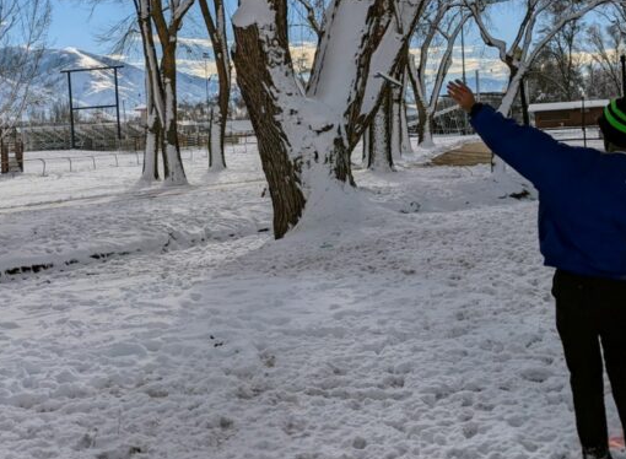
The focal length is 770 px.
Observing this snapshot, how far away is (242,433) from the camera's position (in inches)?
162

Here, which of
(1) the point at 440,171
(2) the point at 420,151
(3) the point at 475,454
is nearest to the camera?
(3) the point at 475,454

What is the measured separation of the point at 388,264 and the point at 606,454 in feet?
15.6

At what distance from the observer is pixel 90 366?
518 cm

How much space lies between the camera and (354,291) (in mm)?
6972

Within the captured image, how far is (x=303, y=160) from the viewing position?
10.0 m

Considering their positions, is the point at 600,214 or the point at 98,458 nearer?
the point at 600,214

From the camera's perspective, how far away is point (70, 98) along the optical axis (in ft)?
224

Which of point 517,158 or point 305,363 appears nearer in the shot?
point 517,158

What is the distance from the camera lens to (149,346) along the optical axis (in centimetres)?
551

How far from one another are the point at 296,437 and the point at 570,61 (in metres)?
78.0

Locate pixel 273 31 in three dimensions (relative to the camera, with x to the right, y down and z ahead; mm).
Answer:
(-499, -2506, 9921)

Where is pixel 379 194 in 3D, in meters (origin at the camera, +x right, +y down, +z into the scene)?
(1.22, -0.64, 14.11)

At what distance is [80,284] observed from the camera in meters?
8.50

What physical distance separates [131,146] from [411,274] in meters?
61.5

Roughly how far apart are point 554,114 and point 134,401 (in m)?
70.1

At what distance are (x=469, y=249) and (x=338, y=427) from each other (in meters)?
4.92

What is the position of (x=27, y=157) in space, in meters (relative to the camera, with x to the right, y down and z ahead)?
(-19.09, -4.79, 53.16)

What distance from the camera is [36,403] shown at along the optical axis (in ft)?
15.2

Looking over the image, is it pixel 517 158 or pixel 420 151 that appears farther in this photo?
pixel 420 151

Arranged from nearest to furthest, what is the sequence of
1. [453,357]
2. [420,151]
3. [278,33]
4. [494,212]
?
[453,357]
[278,33]
[494,212]
[420,151]

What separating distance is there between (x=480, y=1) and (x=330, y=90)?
11.6 meters

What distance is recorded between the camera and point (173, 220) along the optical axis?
13.3m
